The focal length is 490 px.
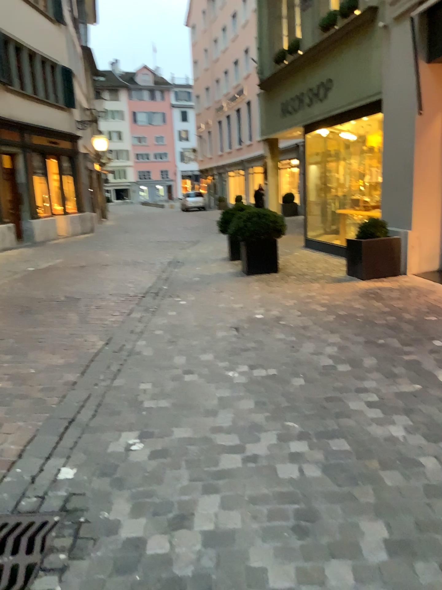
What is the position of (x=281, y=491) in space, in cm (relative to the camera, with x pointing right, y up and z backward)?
(26, -85, -206)

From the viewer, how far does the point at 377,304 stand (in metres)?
4.92

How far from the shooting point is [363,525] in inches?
71.6

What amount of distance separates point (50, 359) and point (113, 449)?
5.23 ft

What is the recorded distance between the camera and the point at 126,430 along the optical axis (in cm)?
268

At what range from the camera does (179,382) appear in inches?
130

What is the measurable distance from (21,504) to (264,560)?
1.10m

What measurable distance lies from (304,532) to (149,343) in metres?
2.62

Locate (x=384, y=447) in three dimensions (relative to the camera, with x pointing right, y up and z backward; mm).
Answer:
(791, -762, -2348)

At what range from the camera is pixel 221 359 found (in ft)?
12.2

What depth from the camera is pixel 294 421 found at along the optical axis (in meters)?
2.65

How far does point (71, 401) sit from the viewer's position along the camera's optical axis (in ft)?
10.2

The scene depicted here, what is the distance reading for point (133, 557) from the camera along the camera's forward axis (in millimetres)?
1749

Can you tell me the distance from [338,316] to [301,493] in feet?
9.20

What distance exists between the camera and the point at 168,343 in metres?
4.19

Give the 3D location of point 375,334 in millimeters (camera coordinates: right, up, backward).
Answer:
(1286, -378, -4047)

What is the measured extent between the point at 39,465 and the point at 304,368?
182 cm

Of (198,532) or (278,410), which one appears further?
(278,410)

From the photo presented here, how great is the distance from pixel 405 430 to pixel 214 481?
1.03 metres
